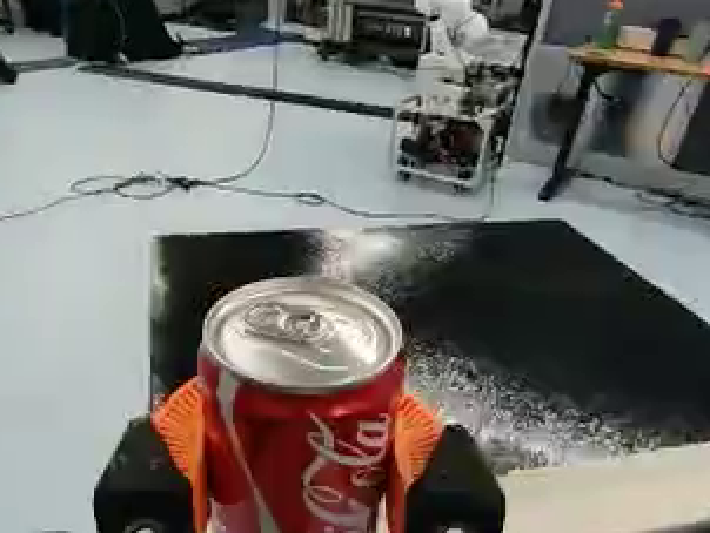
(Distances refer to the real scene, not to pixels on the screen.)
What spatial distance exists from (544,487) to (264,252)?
1.120 ft

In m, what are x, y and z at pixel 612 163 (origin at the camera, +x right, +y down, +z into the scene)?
(1.459, -0.573, 3.421)

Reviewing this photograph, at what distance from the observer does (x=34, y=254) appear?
1.964 meters

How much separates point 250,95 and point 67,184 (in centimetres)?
215.2

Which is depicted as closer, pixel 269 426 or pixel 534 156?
pixel 269 426

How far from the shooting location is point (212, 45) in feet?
20.265

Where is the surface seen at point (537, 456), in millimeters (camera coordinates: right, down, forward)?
(113, 121, 355)

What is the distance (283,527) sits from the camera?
0.156 meters

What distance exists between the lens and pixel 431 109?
9.797 ft

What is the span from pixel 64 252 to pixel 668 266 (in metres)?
2.485

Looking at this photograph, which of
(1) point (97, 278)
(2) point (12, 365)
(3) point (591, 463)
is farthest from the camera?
(1) point (97, 278)

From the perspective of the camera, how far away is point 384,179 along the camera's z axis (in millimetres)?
3095

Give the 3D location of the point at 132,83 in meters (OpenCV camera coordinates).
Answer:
(-1.775, -1.444, 4.455)

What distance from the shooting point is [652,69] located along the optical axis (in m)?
2.737

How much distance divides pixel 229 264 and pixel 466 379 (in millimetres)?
252

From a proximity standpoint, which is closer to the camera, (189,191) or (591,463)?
(591,463)

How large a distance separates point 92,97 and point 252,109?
3.750ft

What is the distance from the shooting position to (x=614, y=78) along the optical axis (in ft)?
10.701

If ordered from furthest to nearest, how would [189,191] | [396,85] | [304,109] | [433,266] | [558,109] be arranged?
1. [396,85]
2. [304,109]
3. [558,109]
4. [189,191]
5. [433,266]

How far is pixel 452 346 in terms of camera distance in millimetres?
452

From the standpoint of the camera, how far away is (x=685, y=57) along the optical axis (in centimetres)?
296.3

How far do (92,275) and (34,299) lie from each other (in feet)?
0.699

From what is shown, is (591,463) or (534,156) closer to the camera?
(591,463)
